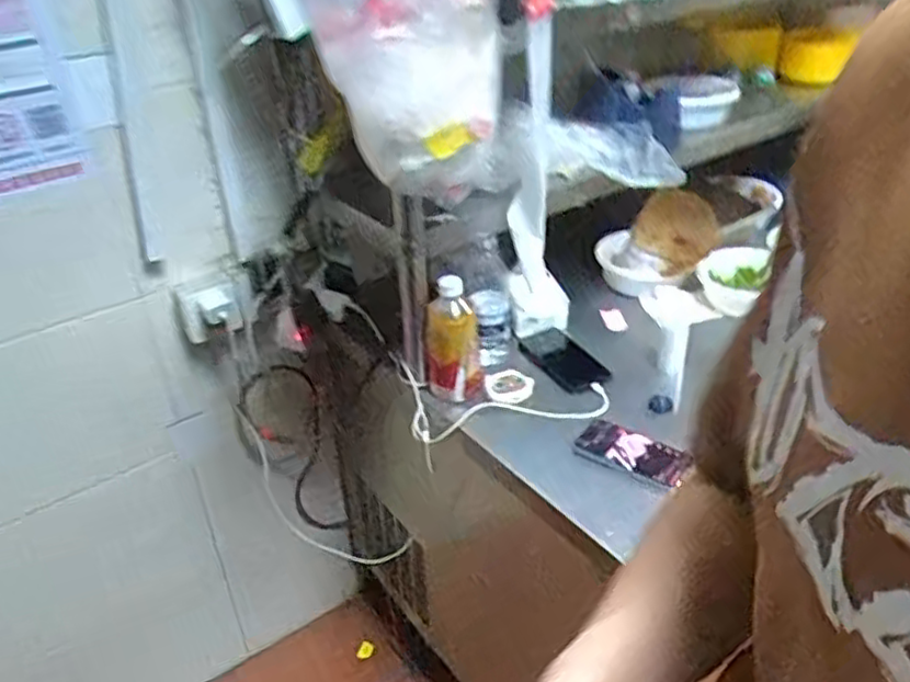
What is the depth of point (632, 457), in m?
0.957
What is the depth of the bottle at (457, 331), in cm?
104.3
